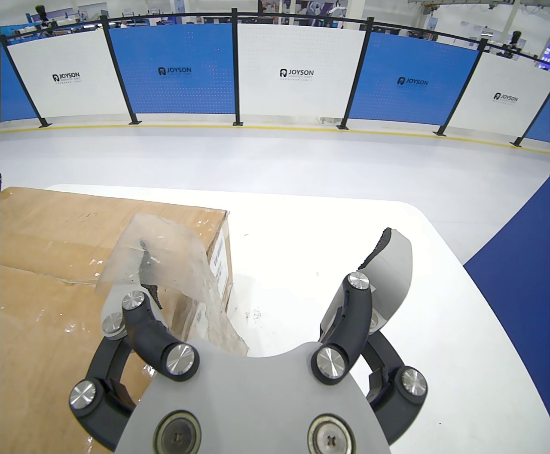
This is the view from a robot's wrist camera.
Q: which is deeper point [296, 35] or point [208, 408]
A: point [296, 35]
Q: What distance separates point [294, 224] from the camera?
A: 47 centimetres
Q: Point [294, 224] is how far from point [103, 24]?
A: 329 centimetres
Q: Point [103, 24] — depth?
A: 203 centimetres
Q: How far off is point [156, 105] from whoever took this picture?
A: 263 centimetres
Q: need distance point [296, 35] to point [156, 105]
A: 192 centimetres
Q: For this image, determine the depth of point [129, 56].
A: 225 centimetres
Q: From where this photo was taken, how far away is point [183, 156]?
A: 205 centimetres
